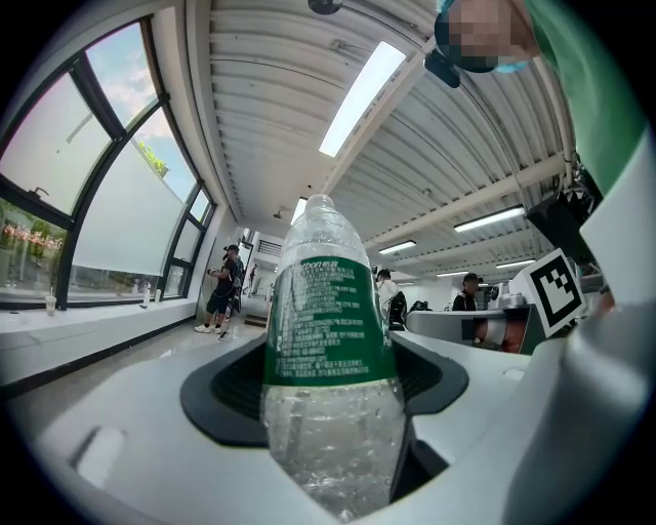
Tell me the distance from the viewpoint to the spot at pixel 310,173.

Approximately 7.3 ft

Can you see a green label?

Yep

